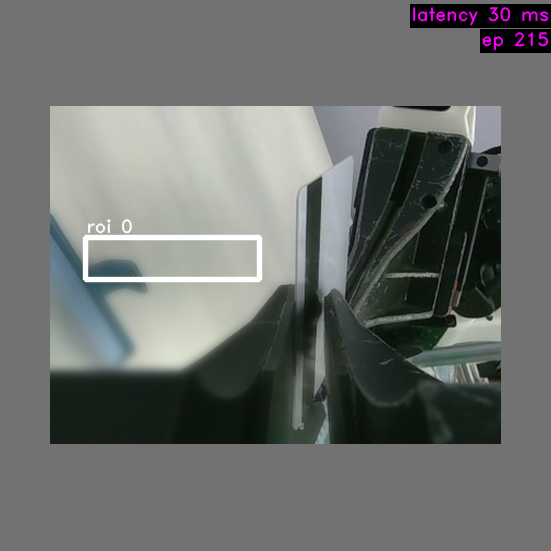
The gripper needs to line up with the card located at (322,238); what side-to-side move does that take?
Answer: Right 0.2 in
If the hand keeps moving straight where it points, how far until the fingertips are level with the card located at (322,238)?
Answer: Approx. 0.5 in
